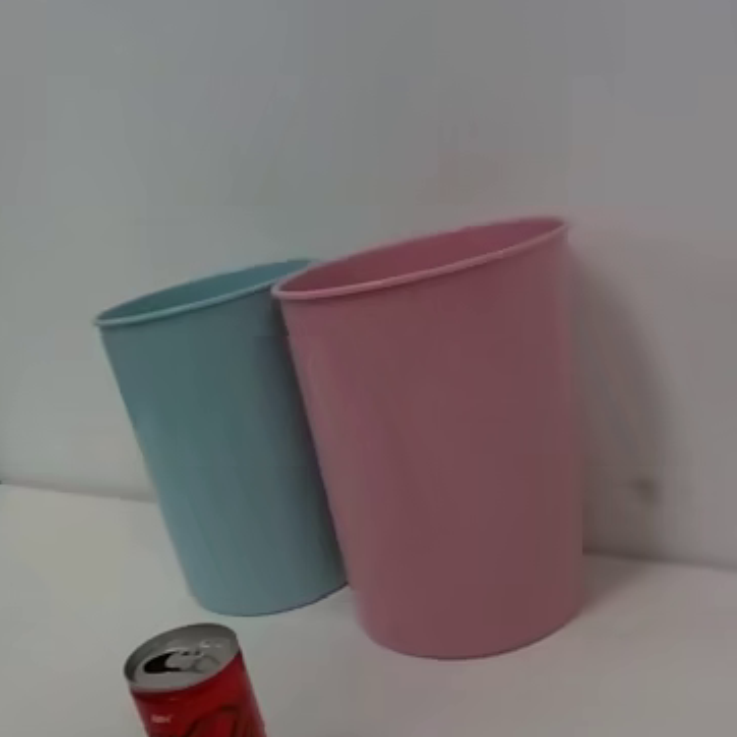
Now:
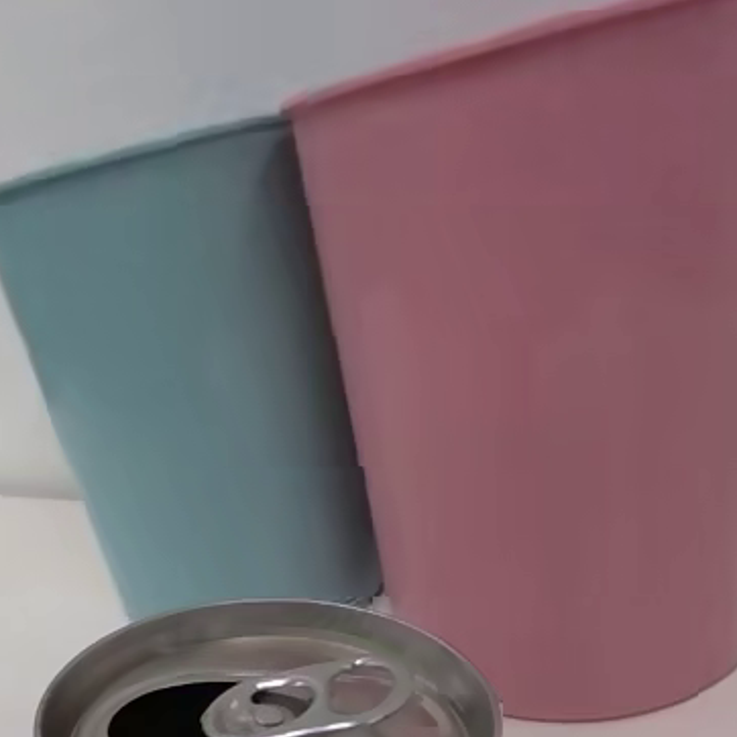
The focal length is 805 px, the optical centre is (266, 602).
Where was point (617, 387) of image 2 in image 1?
[449, 456]
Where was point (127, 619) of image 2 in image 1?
[186, 588]
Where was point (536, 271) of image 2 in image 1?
[397, 392]
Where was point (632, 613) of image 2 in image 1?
[475, 590]
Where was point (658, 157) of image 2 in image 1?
[454, 338]
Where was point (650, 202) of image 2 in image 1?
[454, 359]
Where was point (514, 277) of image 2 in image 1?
[386, 395]
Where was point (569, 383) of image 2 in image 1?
[422, 453]
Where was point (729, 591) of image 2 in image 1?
[545, 580]
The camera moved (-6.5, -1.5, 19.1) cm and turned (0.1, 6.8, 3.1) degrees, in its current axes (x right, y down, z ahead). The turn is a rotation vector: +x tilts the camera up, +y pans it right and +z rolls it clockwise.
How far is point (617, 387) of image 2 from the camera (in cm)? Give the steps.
Match in image 1: (449, 456)
Lens distortion: small
Corrected for the turn = (449, 456) rotated by (-0.1, -6.8, -3.1) degrees = (343, 453)
Shift in x = 343 - 617 = -274 px
Pixels from centre = 343 - 266 = 77 px
Depth = (focal length · move right - pixels from centre · move ahead) / shift = (805 · (-6.5) - 77 · 19.1) / (-274) = (-5232.5 - 1470.7) / (-274) = -6703.2 / (-274) = 24.5 cm
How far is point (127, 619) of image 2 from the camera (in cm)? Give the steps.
Match in image 1: (186, 588)
Lens distortion: small
Corrected for the turn = (186, 588) rotated by (-0.1, -6.8, -3.1) degrees = (87, 596)
Shift in x = 87 - 127 = -40 px
Pixels from centre = 87 - 266 = -179 px
Depth = (focal length · move right - pixels from centre · move ahead) / shift = (805 · (-6.5) - (-179) · 19.1) / (-40) = (-5232.5 - (-3418.9)) / (-40) = -1813.6 / (-40) = 45.3 cm
